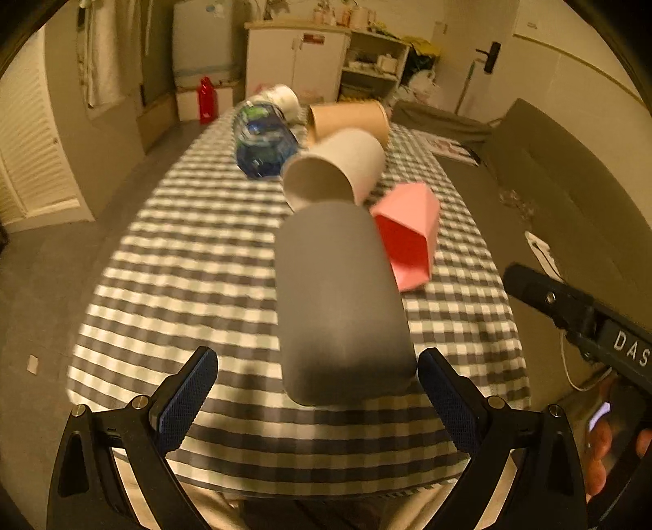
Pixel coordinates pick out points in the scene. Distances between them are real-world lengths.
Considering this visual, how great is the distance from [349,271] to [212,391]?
0.107 meters

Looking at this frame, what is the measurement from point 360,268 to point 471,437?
3.28 inches

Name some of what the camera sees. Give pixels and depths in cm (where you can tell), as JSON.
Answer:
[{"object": "checked tablecloth", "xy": [183, 261], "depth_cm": 18.4}, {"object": "plastic bottle", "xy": [263, 139], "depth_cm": 22.2}, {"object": "tan paper cup", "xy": [350, 120], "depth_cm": 24.5}, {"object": "pink faceted cup", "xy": [409, 235]}, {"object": "dark grey cup", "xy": [340, 302], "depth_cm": 10.2}, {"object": "small white cup", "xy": [285, 98], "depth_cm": 30.8}]

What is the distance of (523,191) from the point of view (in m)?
0.716

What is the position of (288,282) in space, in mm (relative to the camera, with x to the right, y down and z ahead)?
(-13, 2, 119)

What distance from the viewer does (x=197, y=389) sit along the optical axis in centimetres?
8.5

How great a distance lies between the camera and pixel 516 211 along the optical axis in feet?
2.389

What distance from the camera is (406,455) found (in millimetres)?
120

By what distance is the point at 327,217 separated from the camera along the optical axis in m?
0.127

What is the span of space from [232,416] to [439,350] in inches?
5.91

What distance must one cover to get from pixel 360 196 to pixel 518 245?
745 millimetres

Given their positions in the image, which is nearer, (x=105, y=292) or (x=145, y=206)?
(x=105, y=292)

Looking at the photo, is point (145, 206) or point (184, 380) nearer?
point (184, 380)

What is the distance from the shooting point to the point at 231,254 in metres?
0.194

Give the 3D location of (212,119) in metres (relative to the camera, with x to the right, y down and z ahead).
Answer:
(-0.772, -1.192, 1.479)

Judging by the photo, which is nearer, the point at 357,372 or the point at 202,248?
the point at 357,372

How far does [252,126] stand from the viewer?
214mm

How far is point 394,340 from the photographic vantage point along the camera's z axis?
3.84 inches
